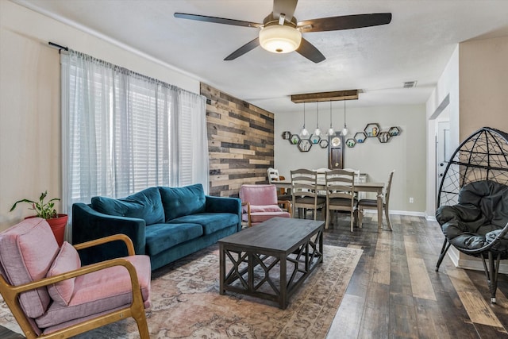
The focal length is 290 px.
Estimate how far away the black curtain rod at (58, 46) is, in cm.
280.5
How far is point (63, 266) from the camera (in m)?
1.558
